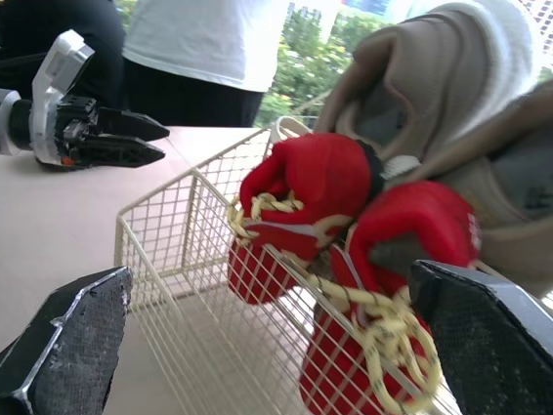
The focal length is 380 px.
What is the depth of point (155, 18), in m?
0.79
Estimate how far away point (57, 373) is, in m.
0.06
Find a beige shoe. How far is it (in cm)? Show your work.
Location: (428, 77)
Edges: (392, 26), (463, 133)
Span in pixels = √((463 − 392)² + (133 − 26)²) = 128 px
Real span ≈ 7.1 cm
Distance from the camera = focal length × real span ÷ span in pixels = 380 × 7.1 ÷ 128 = 21.1 cm
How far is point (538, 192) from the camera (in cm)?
19.1
